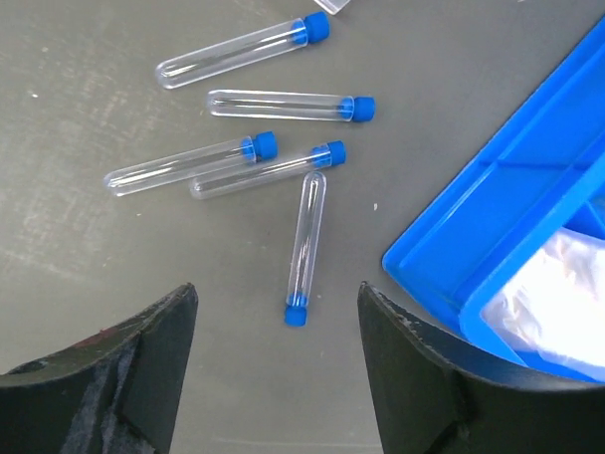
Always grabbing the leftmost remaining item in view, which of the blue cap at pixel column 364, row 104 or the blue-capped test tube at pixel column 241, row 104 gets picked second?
The blue cap.
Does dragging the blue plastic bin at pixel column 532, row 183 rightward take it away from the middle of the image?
Yes.
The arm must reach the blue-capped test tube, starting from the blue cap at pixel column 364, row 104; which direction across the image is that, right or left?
Left.
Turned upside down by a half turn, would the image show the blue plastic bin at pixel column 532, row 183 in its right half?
No.
